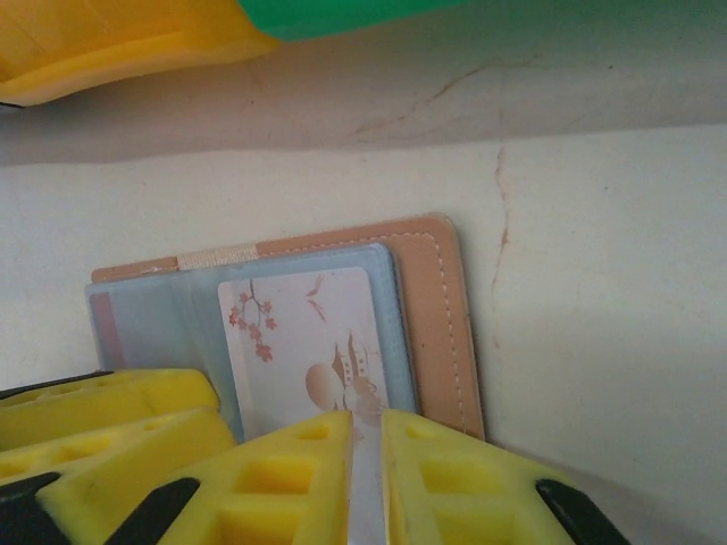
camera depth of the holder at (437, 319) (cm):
10.1
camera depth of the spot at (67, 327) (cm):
21.5
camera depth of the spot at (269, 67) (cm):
12.1
